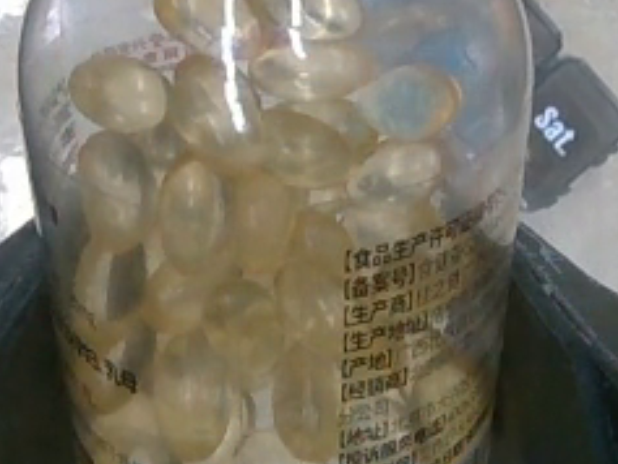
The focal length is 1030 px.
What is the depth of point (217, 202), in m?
0.087
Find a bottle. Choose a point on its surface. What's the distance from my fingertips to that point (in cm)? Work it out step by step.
Where the fingertips would meet: pixel (284, 220), depth ≈ 14.9 cm
Bottle: pixel (277, 53), depth ≈ 8.4 cm
Forward = object depth − fingertip depth = 8.4 − 14.9 = -6.5 cm
Right of the fingertips ≈ 0.0 cm
Down from the fingertips ≈ -2.1 cm
Total distance = √(forward² + right² + down²) = √((-6.5)² + 0.0² + (-2.1)²) = 6.8 cm
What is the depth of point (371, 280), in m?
0.090
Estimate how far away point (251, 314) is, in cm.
9.1
